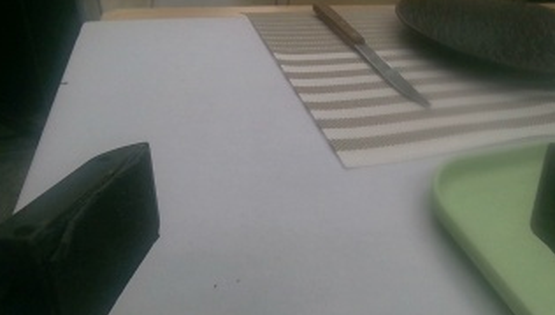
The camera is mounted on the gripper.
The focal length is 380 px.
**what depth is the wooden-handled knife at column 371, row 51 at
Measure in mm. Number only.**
336

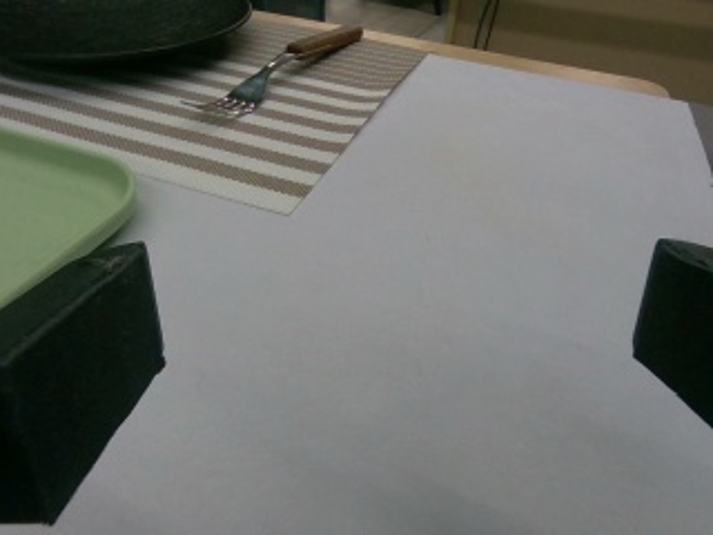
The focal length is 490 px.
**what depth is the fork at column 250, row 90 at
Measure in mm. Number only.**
301

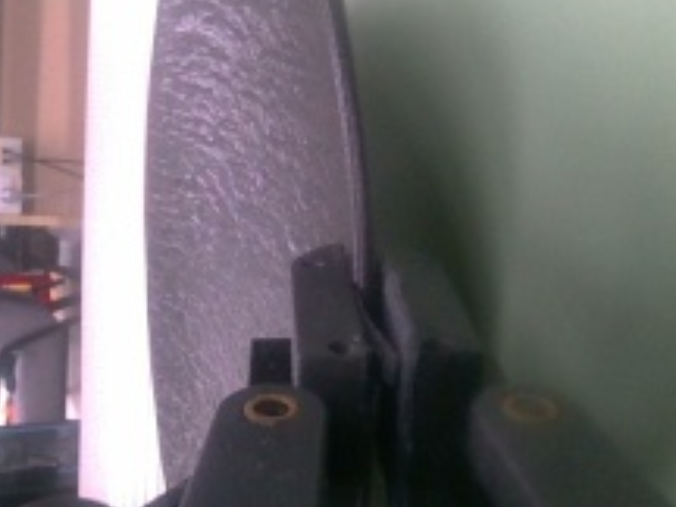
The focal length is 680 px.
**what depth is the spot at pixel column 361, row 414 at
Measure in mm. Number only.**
83

